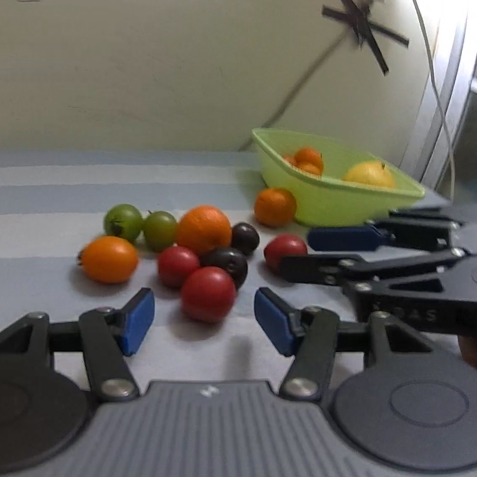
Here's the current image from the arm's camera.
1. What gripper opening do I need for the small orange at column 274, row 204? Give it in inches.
1.5 inches.
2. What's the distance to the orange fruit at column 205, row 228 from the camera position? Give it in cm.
20.0 centimetres.
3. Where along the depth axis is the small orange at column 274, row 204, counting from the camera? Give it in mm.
260 millimetres.
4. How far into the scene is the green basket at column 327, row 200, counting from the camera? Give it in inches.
10.2 inches.
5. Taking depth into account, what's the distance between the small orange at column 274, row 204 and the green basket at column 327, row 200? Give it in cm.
4.9 centimetres.
